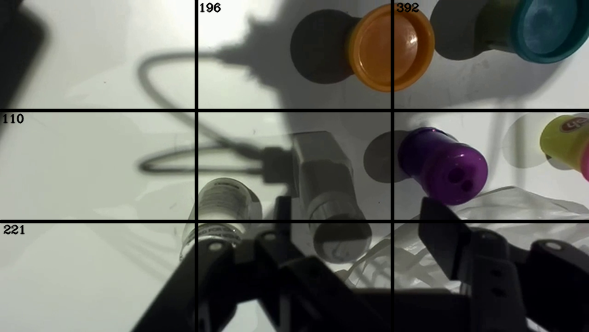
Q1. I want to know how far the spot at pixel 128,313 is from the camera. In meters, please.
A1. 0.330 m

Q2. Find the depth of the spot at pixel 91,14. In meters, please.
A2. 0.232 m

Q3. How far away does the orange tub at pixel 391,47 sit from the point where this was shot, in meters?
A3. 0.207 m

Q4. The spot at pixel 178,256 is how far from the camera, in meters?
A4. 0.309 m

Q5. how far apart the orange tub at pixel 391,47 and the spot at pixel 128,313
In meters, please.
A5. 0.333 m

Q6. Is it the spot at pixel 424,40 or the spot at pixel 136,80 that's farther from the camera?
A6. the spot at pixel 136,80

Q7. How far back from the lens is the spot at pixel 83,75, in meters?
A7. 0.246 m

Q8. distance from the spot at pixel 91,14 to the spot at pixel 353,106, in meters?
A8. 0.198 m

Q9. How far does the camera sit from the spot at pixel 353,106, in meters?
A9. 0.271 m

